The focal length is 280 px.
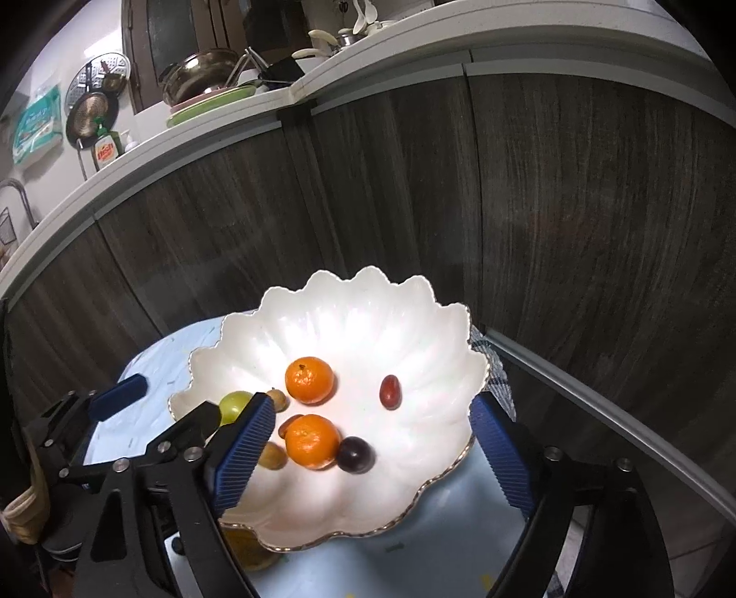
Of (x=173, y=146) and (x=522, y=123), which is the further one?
(x=173, y=146)

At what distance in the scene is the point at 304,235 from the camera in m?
0.576

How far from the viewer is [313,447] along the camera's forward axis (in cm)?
19.7

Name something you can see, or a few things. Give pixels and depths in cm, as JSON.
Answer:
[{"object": "dark plum", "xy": [354, 454], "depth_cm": 19.4}]

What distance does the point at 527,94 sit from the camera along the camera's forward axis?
0.502 ft

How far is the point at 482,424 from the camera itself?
0.098 meters

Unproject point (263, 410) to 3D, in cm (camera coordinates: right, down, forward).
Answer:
(-4.1, 3.5, 9.7)

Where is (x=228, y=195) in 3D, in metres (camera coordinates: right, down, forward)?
(-0.267, -0.225, 0.444)

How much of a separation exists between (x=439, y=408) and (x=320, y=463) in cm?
10.4

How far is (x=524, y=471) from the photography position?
0.213 feet

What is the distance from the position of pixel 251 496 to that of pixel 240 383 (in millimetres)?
134

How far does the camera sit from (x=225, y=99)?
0.517 metres

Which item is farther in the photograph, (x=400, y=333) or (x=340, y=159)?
(x=340, y=159)

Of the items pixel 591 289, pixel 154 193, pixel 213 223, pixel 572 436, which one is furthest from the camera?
pixel 213 223

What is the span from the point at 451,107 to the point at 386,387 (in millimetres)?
282

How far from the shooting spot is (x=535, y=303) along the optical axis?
27.6 cm

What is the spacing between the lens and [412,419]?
230 mm

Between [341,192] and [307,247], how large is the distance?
0.492 feet
